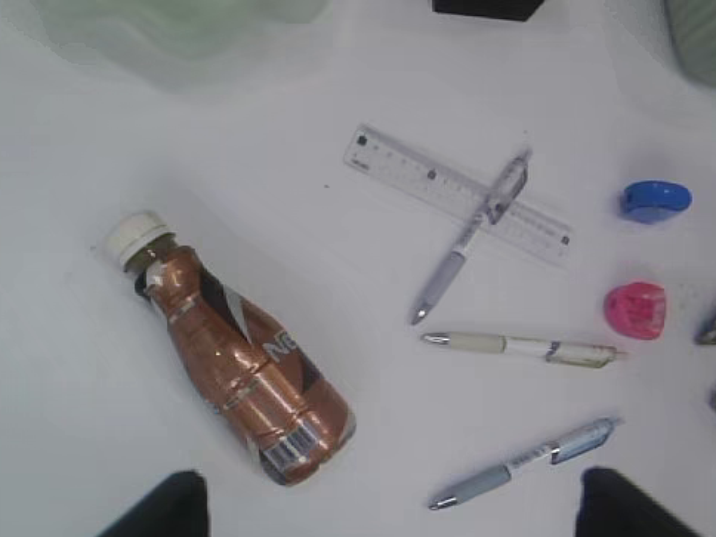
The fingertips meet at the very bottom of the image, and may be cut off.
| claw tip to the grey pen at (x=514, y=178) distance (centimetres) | 40.0 |
